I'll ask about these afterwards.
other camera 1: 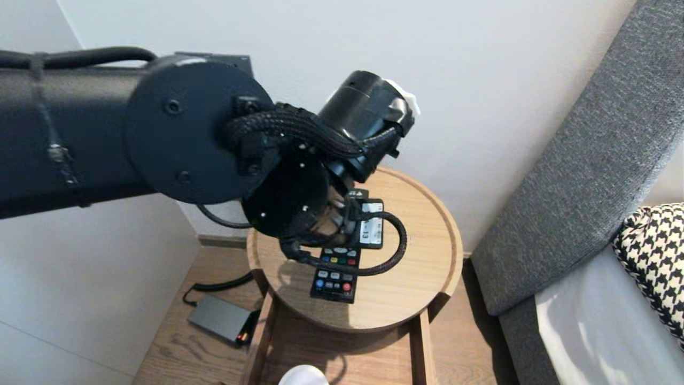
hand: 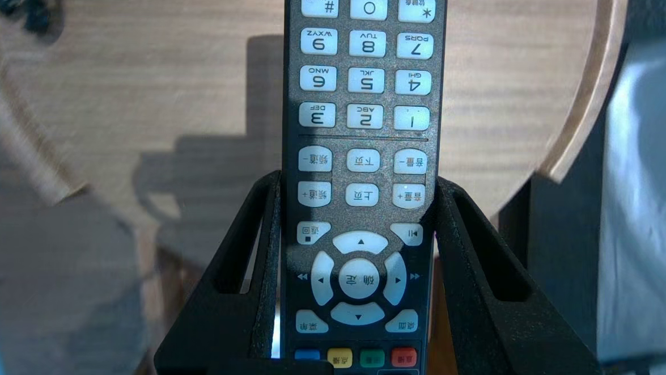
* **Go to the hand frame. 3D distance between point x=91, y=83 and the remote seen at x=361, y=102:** 18.7 centimeters
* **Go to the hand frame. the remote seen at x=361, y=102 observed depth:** 10.7 centimeters
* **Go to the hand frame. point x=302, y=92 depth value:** 10.6 centimeters
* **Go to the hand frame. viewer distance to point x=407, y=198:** 10.7 centimeters
